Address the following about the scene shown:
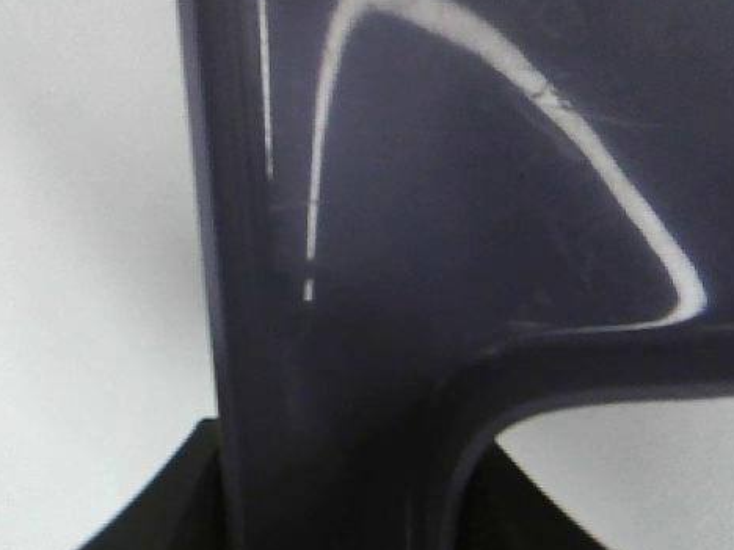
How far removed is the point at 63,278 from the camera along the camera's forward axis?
182 millimetres

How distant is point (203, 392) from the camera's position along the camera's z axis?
0.600ft

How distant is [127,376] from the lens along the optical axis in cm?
18.6

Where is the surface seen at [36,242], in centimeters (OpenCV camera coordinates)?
(-7.8, -0.8, 18.0)

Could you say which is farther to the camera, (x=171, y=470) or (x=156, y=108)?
(x=156, y=108)

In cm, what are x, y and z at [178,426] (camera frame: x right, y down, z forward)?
(-4.6, 3.7, 18.7)

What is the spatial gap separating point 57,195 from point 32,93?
0.023 meters

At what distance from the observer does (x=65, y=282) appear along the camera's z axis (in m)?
0.182

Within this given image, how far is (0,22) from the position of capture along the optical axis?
0.166 m

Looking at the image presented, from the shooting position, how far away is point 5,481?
0.202 meters

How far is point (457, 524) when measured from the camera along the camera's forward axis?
0.106 metres

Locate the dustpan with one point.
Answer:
(499,165)

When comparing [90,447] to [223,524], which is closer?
[223,524]

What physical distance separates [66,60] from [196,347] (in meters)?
0.069

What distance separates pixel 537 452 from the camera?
169 millimetres

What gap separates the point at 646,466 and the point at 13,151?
0.509 ft

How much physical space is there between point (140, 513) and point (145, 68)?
0.105 meters
